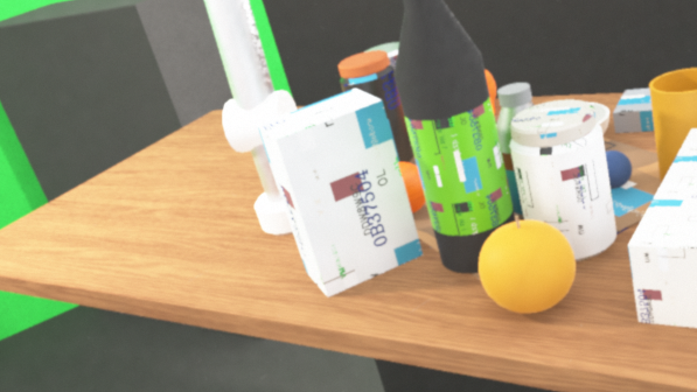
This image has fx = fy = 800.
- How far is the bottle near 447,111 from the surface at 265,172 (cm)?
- 30.2 centimeters.
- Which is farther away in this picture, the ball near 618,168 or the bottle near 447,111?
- The ball.
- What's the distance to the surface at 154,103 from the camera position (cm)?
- 229.5 centimeters.
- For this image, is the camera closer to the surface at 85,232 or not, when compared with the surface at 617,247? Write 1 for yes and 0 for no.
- 0
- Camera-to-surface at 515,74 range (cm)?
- 136.7 centimeters.
